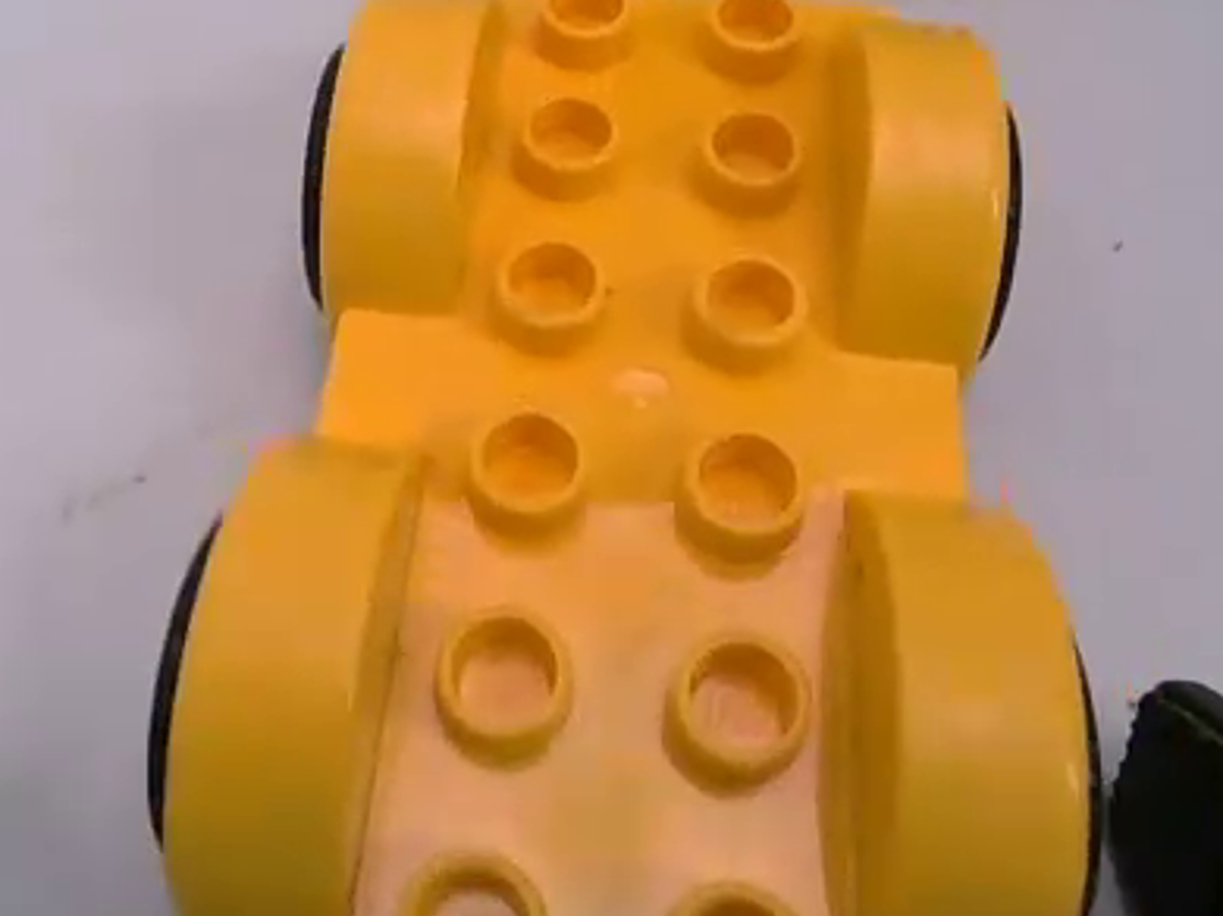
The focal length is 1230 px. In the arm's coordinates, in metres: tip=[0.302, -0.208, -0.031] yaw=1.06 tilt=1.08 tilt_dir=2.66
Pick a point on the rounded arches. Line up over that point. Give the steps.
Rounded arches: pixel (964, 757)
Going straight down, the gripper lands at: (531, 757)
Offset right in the picture ~ 0.026 m
Offset up in the picture ~ -0.007 m
Picture right, in the arm's axes = (cos(yaw), sin(yaw)) = (cos(1.06), sin(1.06)) = (0.489, 0.872)
Picture up, in the arm's axes = (-sin(yaw), cos(yaw)) = (-0.872, 0.489)
Move = offset right * picture right + offset up * picture up = 0.026 * (0.489, 0.872) + (-0.007) * (-0.872, 0.489) = (0.019, 0.019) m
Goal = tip + move = (0.302, -0.208) + (0.019, 0.019) = (0.321, -0.189) m
Distance to move = sqrt(0.019**2 + 0.019**2) = 0.027 m
Lined up already (within 0.02 m)? 0.027 >= 0.02, so no
